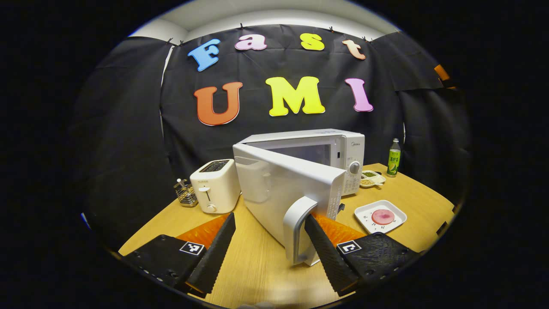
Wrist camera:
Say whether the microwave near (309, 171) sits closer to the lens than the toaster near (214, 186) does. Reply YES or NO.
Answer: YES
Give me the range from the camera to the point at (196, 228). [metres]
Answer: 0.093 metres
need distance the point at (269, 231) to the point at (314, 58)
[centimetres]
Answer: 109.1 centimetres
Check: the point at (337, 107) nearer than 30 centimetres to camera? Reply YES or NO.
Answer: NO
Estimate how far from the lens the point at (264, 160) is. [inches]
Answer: 8.5 inches
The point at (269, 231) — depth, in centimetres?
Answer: 29.2 centimetres
